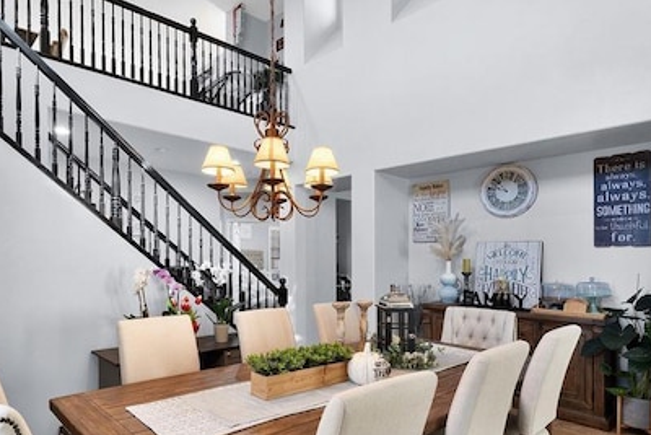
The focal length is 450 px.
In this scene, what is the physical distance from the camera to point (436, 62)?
4.45 meters

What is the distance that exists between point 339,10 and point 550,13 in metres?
3.26

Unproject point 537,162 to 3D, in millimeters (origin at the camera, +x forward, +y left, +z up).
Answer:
(4613, -2029, 523)

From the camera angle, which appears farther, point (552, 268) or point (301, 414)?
point (552, 268)

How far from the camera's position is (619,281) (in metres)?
4.11

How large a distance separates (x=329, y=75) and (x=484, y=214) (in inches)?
93.1

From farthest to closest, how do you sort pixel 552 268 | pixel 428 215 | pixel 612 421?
pixel 428 215, pixel 552 268, pixel 612 421

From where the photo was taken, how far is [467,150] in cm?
415

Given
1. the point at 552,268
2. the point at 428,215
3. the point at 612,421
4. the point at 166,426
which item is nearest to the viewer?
the point at 166,426

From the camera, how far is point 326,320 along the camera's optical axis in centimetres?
319

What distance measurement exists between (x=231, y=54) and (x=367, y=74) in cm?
239

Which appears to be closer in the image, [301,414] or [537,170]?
[301,414]

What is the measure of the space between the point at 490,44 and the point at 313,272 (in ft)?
10.5

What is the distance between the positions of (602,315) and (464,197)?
174 cm

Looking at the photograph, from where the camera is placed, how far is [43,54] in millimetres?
3739

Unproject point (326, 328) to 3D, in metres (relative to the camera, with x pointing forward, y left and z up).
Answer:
(3.16, 0.01, -0.79)

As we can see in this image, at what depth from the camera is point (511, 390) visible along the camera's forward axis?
1892mm

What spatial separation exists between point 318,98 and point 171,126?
1879 mm

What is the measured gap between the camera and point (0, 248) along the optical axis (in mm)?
2537

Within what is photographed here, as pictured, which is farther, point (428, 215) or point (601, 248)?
point (428, 215)

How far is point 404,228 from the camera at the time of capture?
5.25 metres

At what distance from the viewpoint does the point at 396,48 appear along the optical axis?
4.79m

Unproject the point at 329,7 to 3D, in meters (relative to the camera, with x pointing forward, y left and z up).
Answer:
(6.24, -0.02, 2.82)
